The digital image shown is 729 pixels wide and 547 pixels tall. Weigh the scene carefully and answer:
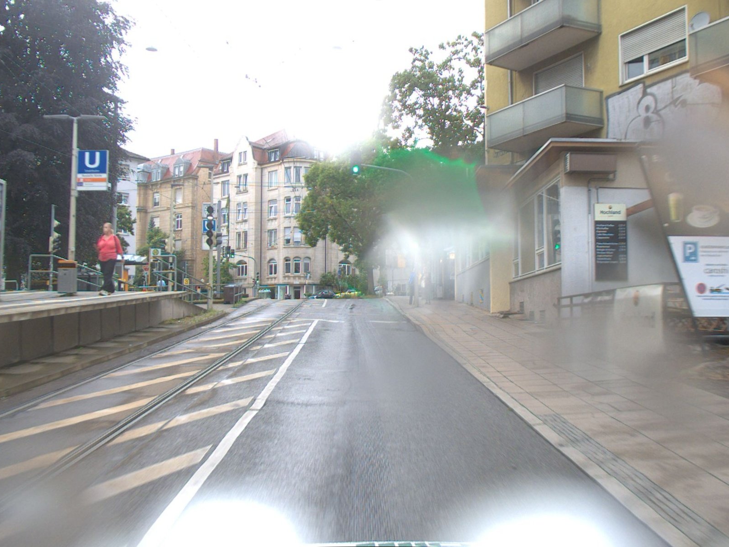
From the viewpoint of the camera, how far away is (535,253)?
2546 centimetres

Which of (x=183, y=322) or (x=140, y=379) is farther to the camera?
(x=183, y=322)

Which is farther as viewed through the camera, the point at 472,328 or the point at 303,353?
the point at 472,328

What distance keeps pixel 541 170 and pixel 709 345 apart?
1094 cm

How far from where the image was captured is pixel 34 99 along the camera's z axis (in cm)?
3858

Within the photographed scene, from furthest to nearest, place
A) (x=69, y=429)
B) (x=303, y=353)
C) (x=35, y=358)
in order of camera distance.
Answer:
(x=303, y=353) → (x=35, y=358) → (x=69, y=429)

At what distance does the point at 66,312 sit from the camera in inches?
508

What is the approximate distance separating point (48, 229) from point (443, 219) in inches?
793

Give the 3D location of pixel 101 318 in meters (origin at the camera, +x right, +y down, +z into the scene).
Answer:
(-5.24, 0.86, 14.74)

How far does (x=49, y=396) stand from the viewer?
330 inches

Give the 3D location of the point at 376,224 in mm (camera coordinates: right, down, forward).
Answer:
(1134, -4431, 68925)

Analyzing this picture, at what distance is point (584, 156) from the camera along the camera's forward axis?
17765 millimetres

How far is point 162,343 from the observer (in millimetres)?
15088

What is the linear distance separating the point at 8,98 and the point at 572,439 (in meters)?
37.0

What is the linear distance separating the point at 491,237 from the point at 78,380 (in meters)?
18.1

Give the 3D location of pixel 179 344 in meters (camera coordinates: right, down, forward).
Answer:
(-3.70, 1.35, 14.82)

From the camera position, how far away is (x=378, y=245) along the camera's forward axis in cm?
6872

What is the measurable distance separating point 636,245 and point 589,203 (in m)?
1.52

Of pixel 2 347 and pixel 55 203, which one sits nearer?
pixel 2 347

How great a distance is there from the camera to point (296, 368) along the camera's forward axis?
37.1 feet

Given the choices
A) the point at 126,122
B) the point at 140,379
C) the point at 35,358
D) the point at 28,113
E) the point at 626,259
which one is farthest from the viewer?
the point at 126,122

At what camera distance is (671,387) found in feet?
29.2

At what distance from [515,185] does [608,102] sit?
11.8ft
